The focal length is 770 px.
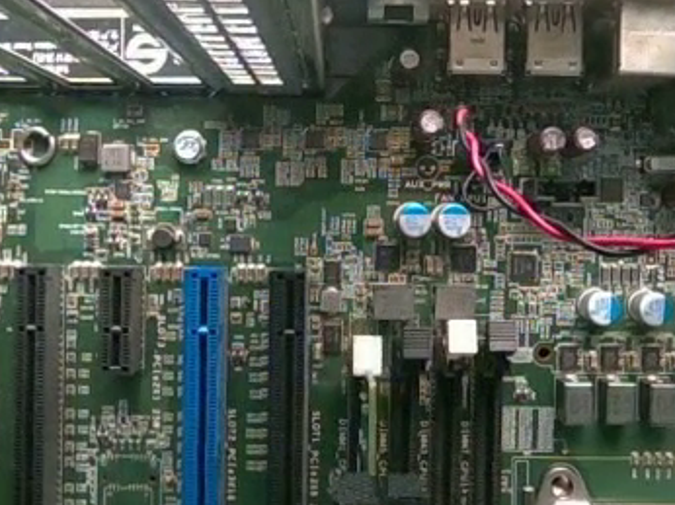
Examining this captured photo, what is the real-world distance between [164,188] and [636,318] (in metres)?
0.122

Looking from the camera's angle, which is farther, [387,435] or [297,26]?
[387,435]

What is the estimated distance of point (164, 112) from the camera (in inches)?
7.54

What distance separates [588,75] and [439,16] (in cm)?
3.8

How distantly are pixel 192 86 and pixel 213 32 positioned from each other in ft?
0.209

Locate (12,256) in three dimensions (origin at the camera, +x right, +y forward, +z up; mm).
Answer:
(-82, 193, -1)

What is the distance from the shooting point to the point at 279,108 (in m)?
0.191

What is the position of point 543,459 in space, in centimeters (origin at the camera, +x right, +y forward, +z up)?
(5.1, 19.4, -5.1)

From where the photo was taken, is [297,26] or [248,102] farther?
[248,102]

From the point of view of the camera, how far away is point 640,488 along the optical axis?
194 mm

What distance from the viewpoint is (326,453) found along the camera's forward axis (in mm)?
195

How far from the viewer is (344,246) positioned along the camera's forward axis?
192mm

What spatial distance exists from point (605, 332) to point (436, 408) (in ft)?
0.152

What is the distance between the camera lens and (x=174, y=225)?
19.2 cm

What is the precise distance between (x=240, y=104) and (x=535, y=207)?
0.255ft

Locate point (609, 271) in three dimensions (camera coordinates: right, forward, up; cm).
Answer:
(6.8, 19.2, -0.5)

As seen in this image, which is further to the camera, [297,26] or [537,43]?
[537,43]

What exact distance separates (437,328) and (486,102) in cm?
5.7

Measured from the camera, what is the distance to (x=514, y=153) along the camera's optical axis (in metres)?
0.190

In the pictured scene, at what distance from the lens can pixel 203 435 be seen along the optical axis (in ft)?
0.617

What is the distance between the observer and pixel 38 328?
7.34 inches
